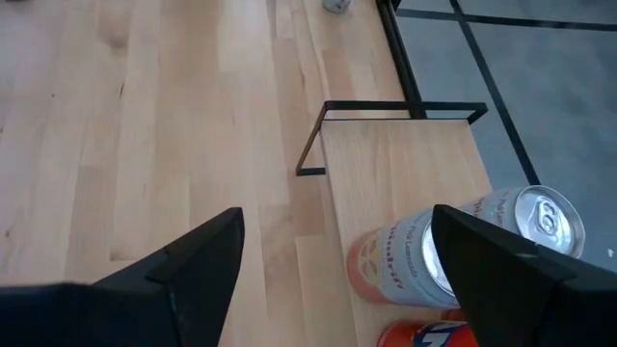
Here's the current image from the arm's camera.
What depth does the camera see point x=185, y=153 at? Use cm.
45.5
Estimate the camera's range to point x=316, y=193. Use cm.
47.5
Please tell me the depth of point x=469, y=146 as seen from the camera. Use cm.
38.3
Measure point x=533, y=102 to point x=469, y=146, straight line. Use cm.
195.7
Looking at this photo, is point x=533, y=102 or point x=307, y=50 farther from where the picture was taken?
point x=533, y=102
Which one is closer up, point x=111, y=159 or point x=592, y=132?
point x=111, y=159
